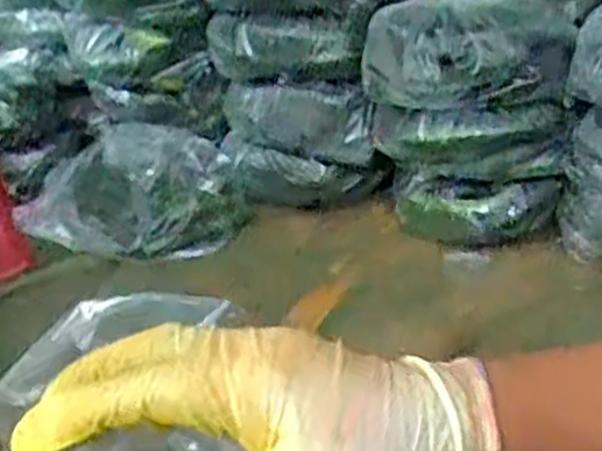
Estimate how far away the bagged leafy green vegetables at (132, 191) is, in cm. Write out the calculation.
Edge pixels: (17, 209), (251, 209)
Actual span: about 43.8 cm
Apparent span = 251 - 17 = 234 px
Focal length: about 820 px
Depth = focal length * actual span / apparent span = 820 * 43.8 / 234 = 153.5 cm
